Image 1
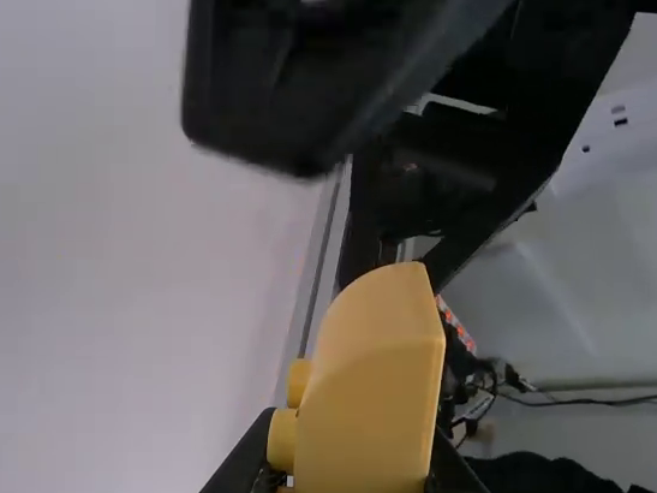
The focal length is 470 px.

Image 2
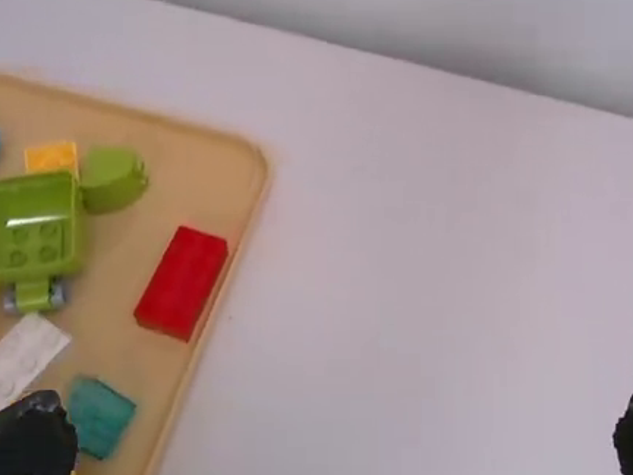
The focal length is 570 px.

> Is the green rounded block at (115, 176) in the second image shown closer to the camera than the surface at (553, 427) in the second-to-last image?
Yes.
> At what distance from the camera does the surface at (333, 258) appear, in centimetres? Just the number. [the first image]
44.9
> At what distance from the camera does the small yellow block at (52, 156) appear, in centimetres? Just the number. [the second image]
38.1
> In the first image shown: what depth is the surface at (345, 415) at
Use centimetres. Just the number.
6.2
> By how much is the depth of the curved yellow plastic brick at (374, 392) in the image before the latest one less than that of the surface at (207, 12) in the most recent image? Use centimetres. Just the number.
43.3
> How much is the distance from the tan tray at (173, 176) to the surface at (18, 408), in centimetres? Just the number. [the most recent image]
32.9
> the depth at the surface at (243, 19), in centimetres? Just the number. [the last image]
51.8
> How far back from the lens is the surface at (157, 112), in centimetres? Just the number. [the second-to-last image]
34.1
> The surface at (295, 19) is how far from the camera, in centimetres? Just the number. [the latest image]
50.2
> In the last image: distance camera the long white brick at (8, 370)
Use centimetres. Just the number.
32.1
